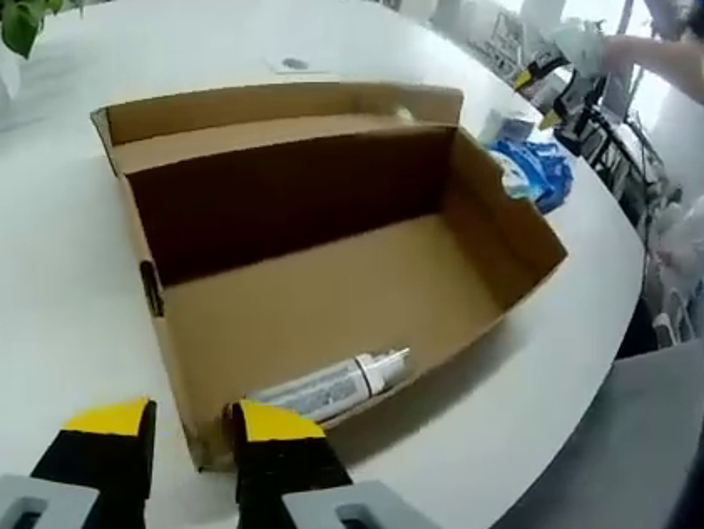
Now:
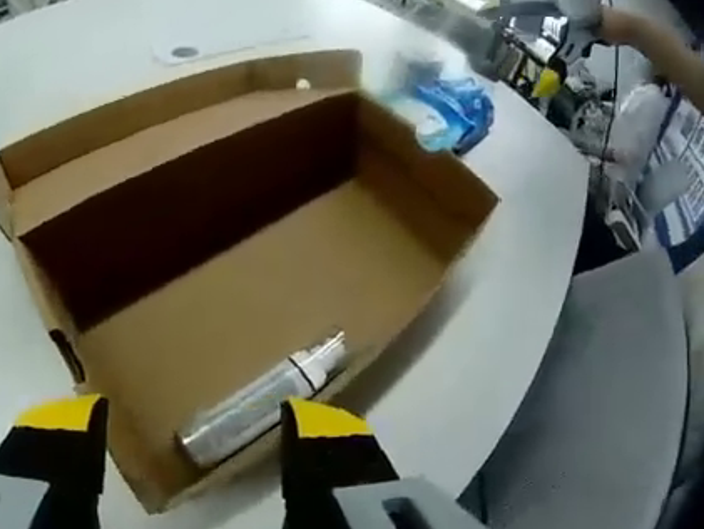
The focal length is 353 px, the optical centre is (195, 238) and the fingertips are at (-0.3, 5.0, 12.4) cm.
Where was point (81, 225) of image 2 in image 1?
[180, 184]
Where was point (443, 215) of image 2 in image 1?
[515, 262]
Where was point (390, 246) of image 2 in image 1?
[459, 283]
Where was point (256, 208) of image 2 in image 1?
[343, 217]
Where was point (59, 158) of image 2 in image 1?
[160, 129]
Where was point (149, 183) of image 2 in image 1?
[252, 163]
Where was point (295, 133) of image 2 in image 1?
[390, 156]
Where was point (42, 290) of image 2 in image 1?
[139, 225]
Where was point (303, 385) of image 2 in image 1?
[362, 388]
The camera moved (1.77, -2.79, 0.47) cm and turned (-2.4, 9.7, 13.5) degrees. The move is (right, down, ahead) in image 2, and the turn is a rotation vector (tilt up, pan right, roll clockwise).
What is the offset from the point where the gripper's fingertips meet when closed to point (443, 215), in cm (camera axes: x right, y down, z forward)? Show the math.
Same point in image 1: (515, 262)
Lens distortion: too large to triangulate
Depth by eye ≈ 24.2 cm
Right of the camera ≈ 20.8 cm
Down from the camera ≈ -1.9 cm
From the fingertips = (right, down, depth) - fingertips = (20.8, -1.9, 24.2) - (-0.3, 5.0, 12.4) = (21.1, -6.9, 11.8) cm
Would the fingertips close on that exact spot? no
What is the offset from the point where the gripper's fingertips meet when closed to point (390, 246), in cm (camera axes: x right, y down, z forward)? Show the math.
Same point in image 1: (459, 283)
Lens distortion: too large to triangulate
Depth by eye ≈ 27.1 cm
Right of the camera ≈ 16.8 cm
Down from the camera ≈ 0.8 cm
From the fingertips = (right, down, depth) - fingertips = (16.8, 0.8, 27.1) - (-0.3, 5.0, 12.4) = (17.1, -4.2, 14.7) cm
Would the fingertips close on that exact spot? no
